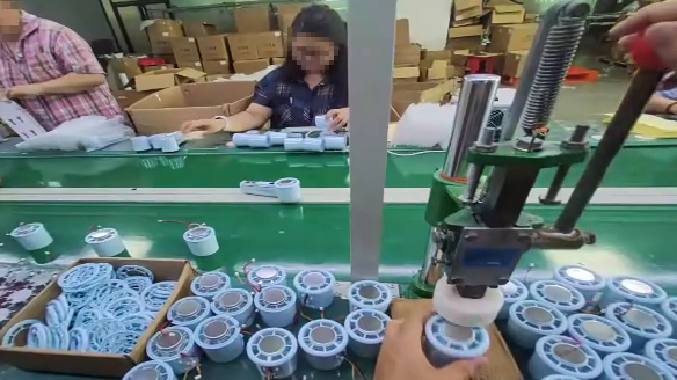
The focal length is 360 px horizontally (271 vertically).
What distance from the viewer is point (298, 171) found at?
1.169 metres

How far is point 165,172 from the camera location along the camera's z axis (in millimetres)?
1338

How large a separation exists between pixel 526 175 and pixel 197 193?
781 mm

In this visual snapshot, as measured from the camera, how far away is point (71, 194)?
3.026 ft

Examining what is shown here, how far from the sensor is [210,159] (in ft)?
4.188

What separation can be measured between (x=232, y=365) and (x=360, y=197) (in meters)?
0.325

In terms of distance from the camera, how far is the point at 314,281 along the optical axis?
519 mm

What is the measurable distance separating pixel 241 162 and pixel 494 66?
16.938ft

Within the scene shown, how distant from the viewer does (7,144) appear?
4.898ft

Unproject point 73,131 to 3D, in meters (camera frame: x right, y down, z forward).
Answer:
(-1.020, -0.299, 1.304)

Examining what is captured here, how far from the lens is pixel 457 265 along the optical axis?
1.090ft

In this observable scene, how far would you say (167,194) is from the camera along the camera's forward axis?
88.5cm

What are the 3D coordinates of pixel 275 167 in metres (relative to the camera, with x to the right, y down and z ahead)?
(-0.215, -0.101, 1.218)

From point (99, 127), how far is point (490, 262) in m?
1.510

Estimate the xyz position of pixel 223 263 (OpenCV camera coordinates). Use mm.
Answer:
(-225, 189, 683)

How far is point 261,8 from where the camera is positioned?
481.8 centimetres
